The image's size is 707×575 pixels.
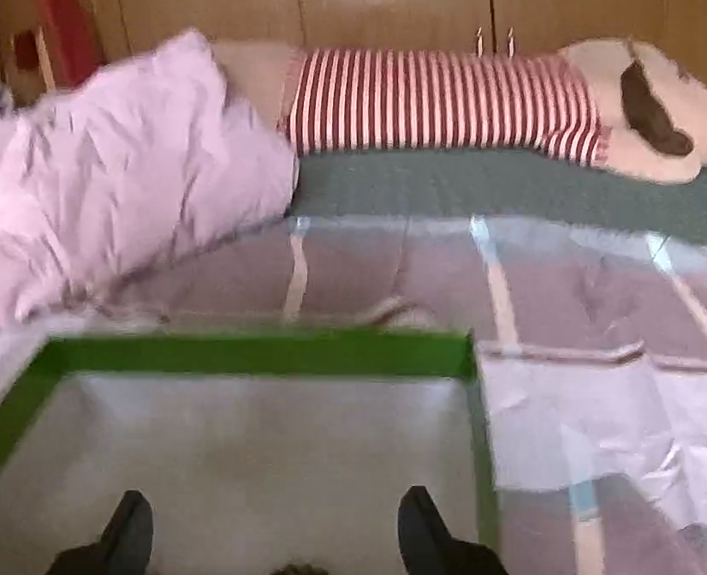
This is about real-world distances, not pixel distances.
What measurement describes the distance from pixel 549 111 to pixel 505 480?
0.672m

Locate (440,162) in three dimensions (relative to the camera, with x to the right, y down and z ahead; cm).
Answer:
(13.2, -18.8, 77.0)

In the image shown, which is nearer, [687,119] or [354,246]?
[354,246]

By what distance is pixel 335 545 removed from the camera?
0.248 m

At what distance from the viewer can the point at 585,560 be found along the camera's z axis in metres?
0.227

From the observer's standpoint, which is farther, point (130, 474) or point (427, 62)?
point (427, 62)

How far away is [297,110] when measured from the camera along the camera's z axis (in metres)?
0.808

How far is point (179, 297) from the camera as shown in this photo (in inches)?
18.83

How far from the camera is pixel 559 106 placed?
2.521ft

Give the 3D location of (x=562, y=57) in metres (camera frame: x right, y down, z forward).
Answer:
(0.385, -0.422, 0.839)

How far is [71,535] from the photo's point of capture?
0.813 ft

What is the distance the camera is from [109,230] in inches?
18.70

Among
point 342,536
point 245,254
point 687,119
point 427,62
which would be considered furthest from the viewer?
point 427,62

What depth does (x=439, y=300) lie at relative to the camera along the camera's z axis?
1.469 ft

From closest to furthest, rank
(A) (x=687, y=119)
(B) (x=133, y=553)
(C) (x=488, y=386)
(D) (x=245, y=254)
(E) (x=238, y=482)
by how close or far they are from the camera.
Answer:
(B) (x=133, y=553), (E) (x=238, y=482), (C) (x=488, y=386), (D) (x=245, y=254), (A) (x=687, y=119)

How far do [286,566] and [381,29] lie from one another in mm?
990

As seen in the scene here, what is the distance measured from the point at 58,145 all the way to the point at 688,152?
85.7 centimetres

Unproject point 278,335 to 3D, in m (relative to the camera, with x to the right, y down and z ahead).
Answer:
(-0.042, 0.027, 0.296)

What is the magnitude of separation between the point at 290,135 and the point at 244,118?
243 mm

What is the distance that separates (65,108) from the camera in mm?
555

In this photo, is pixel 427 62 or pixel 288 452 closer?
pixel 288 452

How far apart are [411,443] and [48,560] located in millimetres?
225

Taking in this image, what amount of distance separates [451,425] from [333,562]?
103 mm
